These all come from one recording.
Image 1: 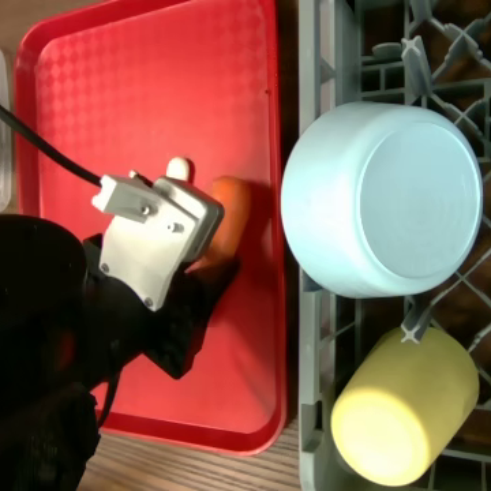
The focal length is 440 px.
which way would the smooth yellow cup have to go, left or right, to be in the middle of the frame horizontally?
left
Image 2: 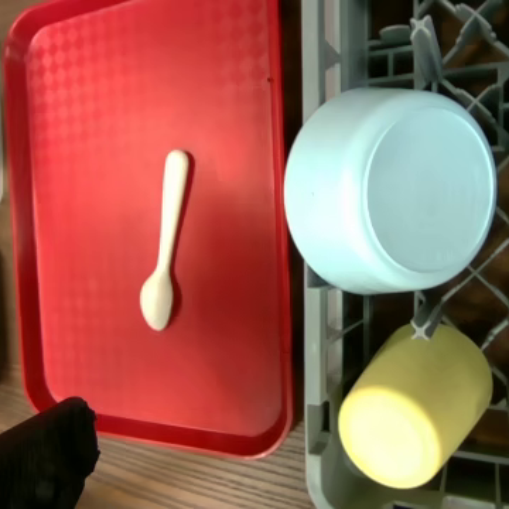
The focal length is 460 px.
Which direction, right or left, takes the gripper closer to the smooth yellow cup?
right
